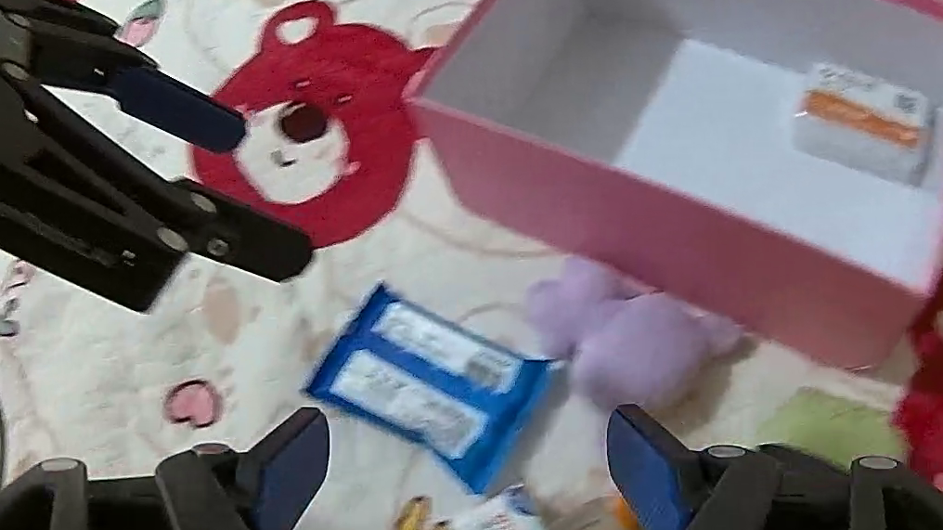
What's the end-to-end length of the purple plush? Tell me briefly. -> Looks like 104 millimetres.
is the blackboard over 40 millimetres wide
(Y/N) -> I can't find the blackboard in this picture.
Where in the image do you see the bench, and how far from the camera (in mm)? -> The camera can't see the bench from here.
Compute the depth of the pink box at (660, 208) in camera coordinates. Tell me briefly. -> Somewhere near 311 millimetres.
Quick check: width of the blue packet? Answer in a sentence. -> I'd say 72 millimetres.
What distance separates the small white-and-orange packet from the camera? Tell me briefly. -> About 375 millimetres from the camera.
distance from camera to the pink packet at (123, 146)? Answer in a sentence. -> I'd need a view that shows the pink packet, and this one doesn't.
